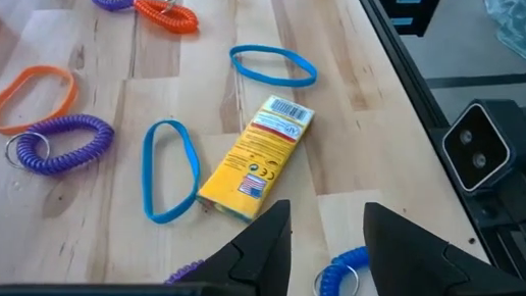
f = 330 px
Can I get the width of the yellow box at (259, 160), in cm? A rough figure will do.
~4cm
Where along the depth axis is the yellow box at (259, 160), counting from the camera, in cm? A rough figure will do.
~21cm
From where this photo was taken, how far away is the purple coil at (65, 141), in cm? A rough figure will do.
~22cm
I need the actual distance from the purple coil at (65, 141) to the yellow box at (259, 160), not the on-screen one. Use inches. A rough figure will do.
~5in
